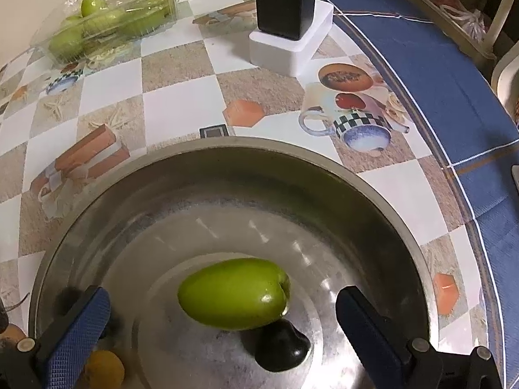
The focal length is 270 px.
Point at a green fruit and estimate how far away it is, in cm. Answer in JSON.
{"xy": [238, 294], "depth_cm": 11.7}
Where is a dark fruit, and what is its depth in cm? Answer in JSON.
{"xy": [284, 347], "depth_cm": 11.6}
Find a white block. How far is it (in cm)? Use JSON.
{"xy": [279, 55], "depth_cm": 18.7}
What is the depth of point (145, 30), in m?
0.241
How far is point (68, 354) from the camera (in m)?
0.068
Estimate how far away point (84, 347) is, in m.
0.079
